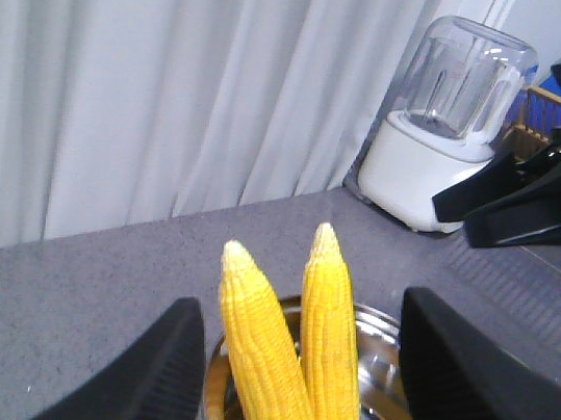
Only counting the approach direction, the corn near [265, 369] is forward of the fingertip plane by 188 mm.
Aligning the claw with the corn near [265, 369] in the gripper's own frame takes 20 mm to the left and 171 mm down.
